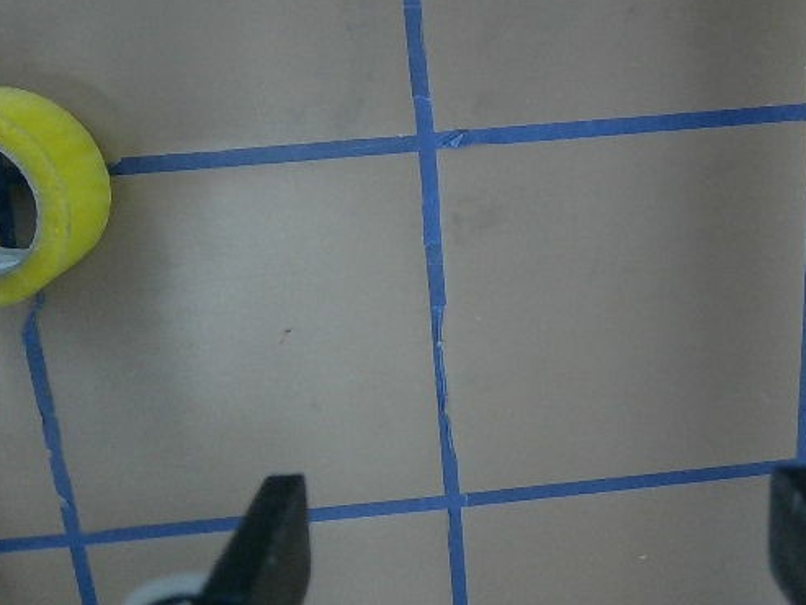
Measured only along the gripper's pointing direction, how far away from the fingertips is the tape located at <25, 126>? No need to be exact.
9 in forward.
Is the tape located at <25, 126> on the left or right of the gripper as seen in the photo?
For the tape located at <25, 126>, it's left.
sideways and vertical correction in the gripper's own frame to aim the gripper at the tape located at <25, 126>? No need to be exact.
It's 9 in left and 3 in up in the gripper's frame.
